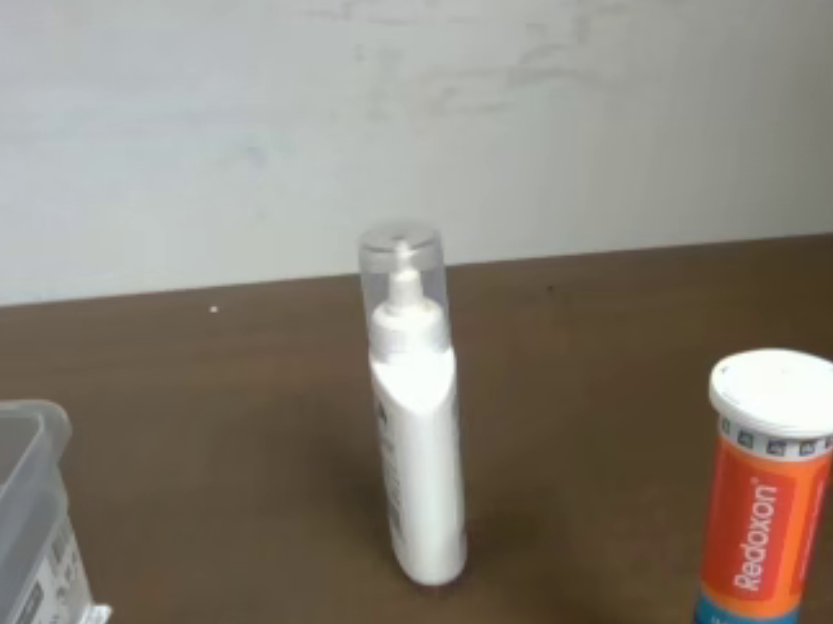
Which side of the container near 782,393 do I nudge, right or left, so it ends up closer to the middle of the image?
right

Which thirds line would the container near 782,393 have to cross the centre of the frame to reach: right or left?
left

